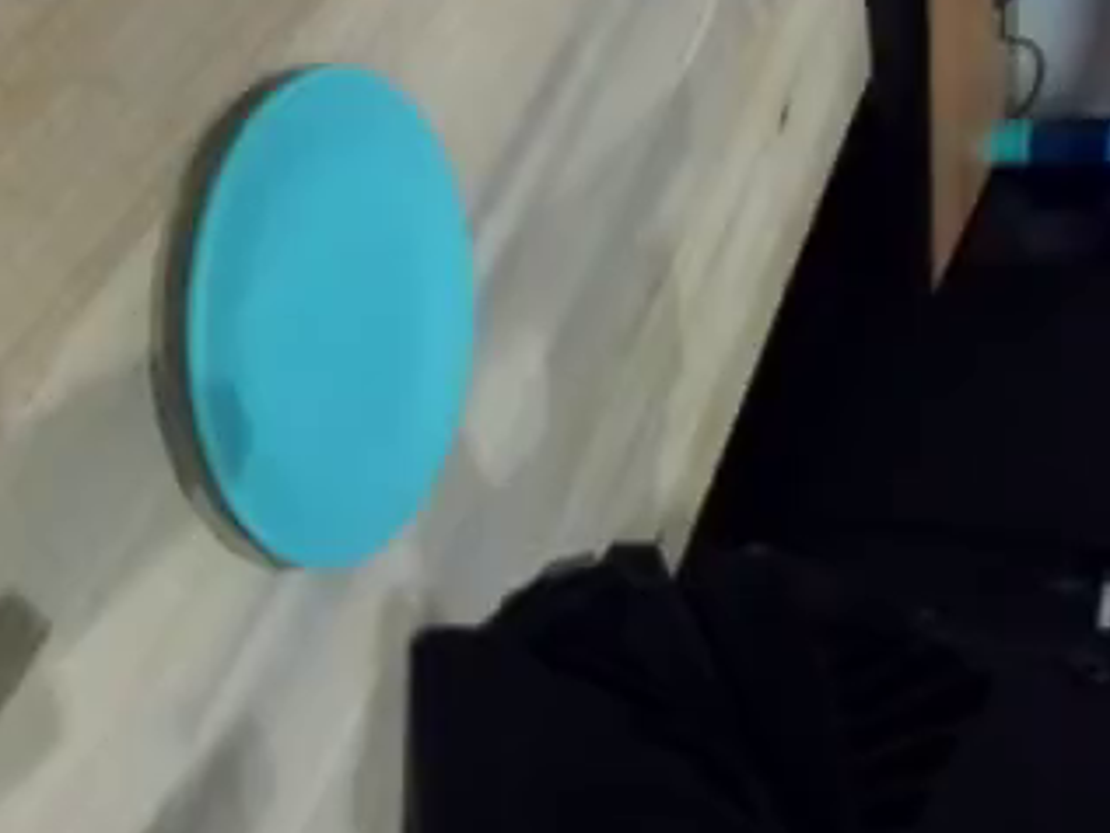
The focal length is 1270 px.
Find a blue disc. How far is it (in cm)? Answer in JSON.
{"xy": [330, 278], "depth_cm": 29.3}
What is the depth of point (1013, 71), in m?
2.181
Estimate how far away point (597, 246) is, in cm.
43.0
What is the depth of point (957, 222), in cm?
193.8
